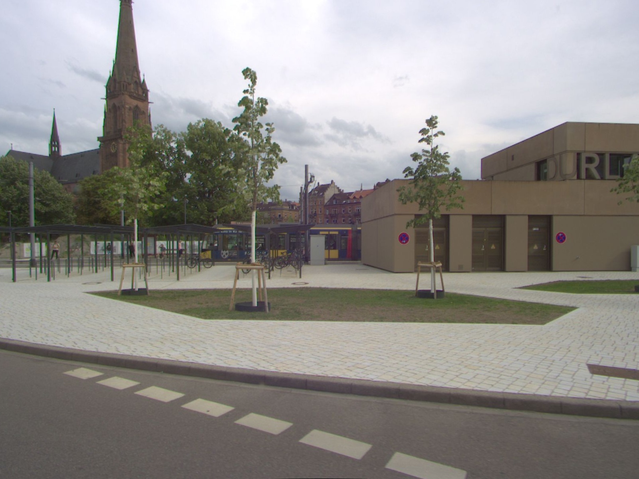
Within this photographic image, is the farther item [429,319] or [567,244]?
[567,244]

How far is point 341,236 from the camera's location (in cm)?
3242

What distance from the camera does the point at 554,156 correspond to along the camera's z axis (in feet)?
70.1

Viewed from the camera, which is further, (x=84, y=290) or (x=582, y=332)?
(x=84, y=290)

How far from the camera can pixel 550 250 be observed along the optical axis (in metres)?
20.6

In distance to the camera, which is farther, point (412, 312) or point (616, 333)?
point (412, 312)

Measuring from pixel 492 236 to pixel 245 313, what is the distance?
15516 mm

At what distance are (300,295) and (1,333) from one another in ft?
29.1

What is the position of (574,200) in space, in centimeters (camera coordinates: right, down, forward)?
(1322, -195, 2039)

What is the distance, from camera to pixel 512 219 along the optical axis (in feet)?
66.0

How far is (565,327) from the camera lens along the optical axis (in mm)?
7571

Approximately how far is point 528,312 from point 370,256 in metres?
16.3

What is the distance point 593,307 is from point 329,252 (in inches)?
909

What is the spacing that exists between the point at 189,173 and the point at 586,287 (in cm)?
6127

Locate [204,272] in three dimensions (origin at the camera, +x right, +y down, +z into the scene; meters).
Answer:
(-6.59, 1.81, 22.44)

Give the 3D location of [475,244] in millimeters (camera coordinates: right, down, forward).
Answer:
(8059, 262, 20346)

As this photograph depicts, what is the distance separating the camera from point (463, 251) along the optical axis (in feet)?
65.4

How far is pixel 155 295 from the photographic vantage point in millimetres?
13673

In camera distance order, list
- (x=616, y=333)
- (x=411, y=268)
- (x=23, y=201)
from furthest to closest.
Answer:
(x=23, y=201) > (x=411, y=268) > (x=616, y=333)

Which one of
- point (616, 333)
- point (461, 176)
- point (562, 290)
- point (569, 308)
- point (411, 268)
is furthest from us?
point (411, 268)

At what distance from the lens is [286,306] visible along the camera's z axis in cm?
1114

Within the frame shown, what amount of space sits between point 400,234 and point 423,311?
10.1 metres

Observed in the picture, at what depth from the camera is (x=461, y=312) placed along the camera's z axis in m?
9.65
